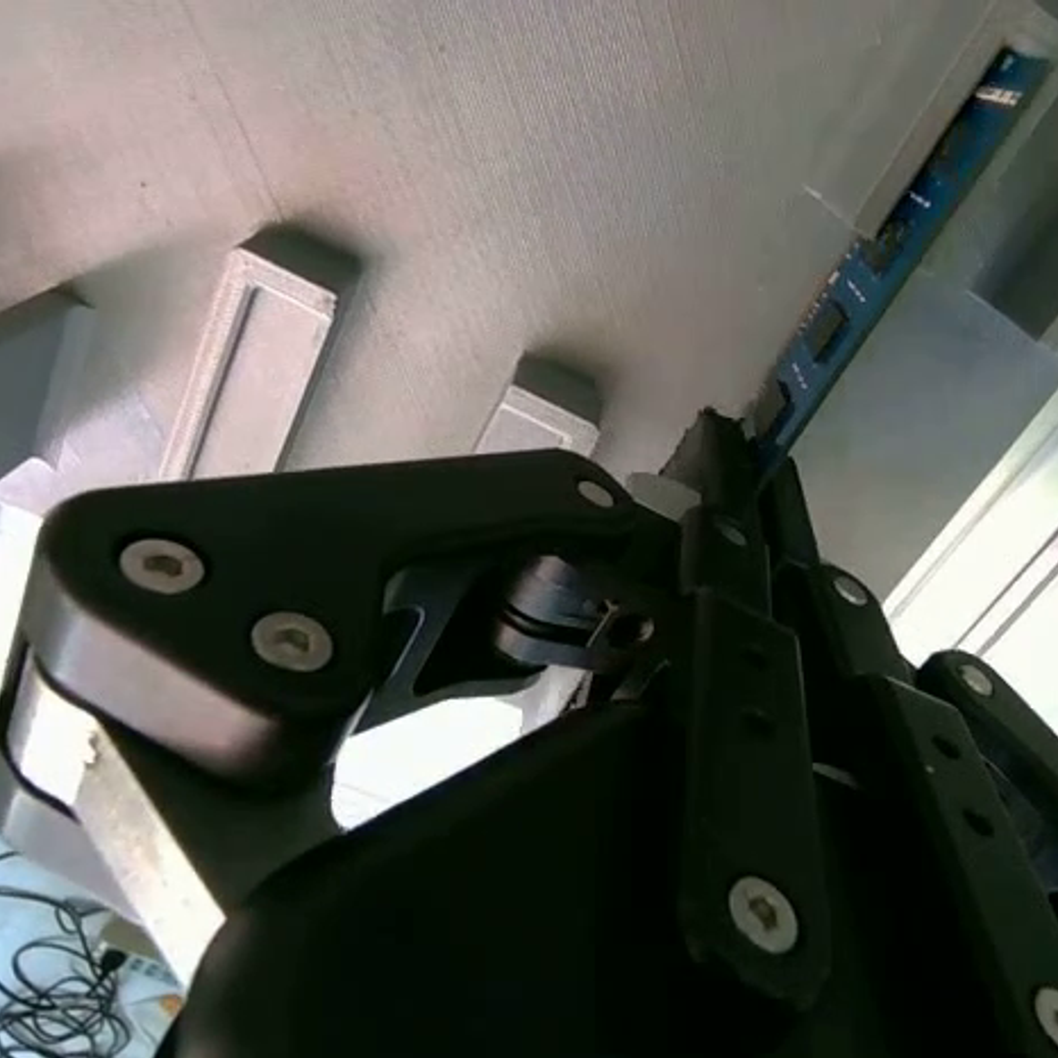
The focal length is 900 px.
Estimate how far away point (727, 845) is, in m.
0.070
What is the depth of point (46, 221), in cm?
14.5
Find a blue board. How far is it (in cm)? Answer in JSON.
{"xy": [877, 266], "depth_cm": 13.5}
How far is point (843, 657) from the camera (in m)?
0.113
